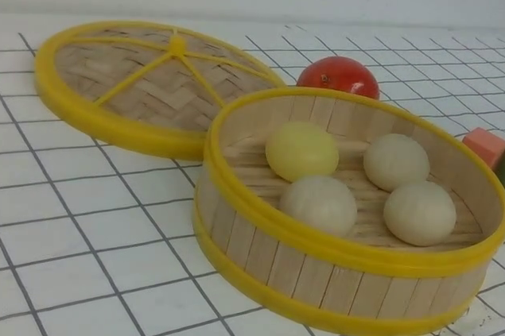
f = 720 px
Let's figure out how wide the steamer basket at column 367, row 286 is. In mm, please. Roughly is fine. It's about 194mm across.
